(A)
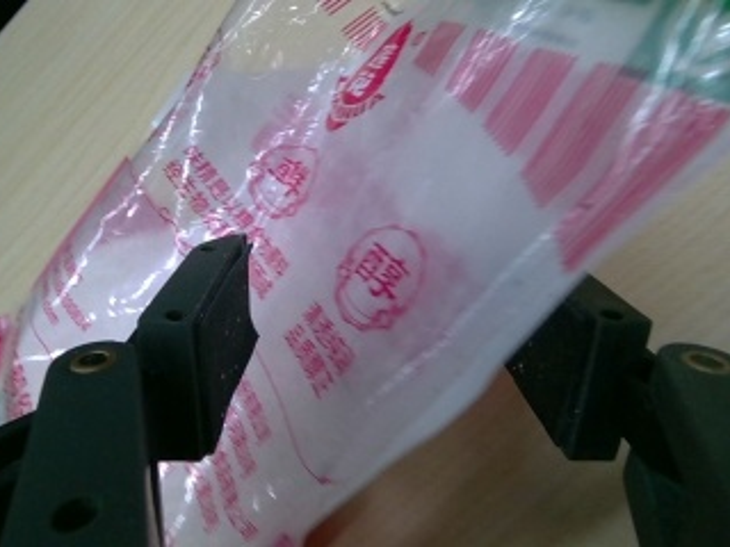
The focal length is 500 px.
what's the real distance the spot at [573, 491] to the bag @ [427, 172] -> 70 millimeters
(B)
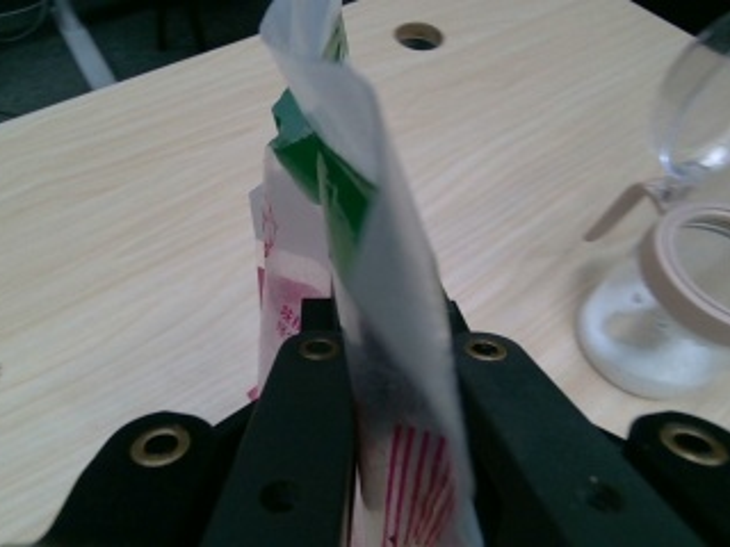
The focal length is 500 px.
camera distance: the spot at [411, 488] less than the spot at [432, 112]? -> yes
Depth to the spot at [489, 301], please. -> 334 millimeters
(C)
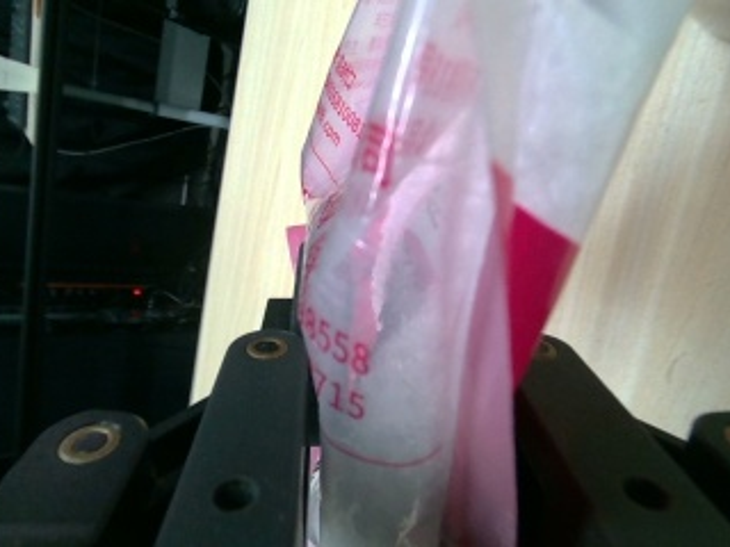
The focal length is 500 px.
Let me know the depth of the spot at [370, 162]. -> 63 millimeters
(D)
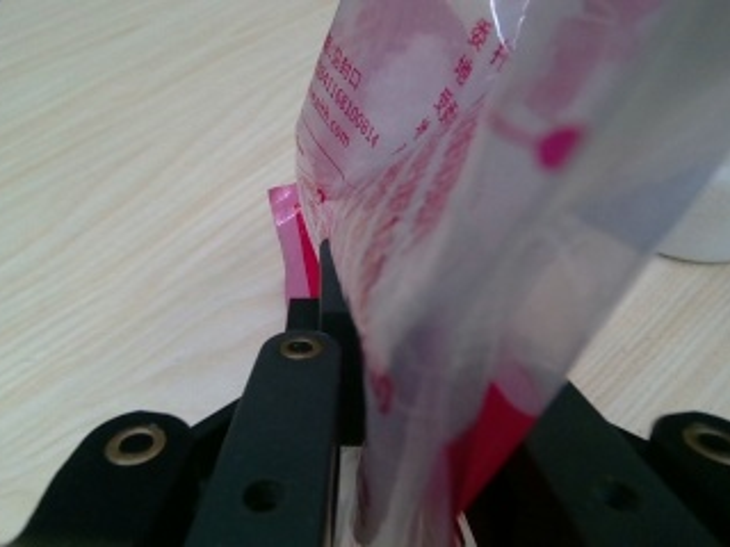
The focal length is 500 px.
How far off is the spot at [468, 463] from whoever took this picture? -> 66 millimeters
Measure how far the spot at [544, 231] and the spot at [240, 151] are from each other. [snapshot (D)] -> 211 millimeters
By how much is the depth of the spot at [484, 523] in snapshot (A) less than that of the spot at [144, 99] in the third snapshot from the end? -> 309 millimeters
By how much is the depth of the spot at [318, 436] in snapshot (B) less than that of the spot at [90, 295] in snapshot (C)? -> 1595 millimeters
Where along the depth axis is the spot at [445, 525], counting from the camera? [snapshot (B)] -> 69 millimeters
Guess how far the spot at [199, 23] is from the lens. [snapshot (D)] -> 312 millimeters
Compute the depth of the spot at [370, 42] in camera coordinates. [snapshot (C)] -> 85 millimeters
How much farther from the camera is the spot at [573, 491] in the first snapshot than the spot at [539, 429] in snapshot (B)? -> 39 millimeters
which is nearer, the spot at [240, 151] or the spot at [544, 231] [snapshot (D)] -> the spot at [544, 231]
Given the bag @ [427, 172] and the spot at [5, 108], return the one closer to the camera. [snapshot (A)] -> the bag @ [427, 172]
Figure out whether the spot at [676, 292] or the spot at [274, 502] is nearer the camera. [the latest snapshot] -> the spot at [274, 502]
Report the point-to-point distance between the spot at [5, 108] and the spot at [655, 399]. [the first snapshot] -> 373 millimeters
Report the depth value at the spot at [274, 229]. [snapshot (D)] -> 216 millimeters
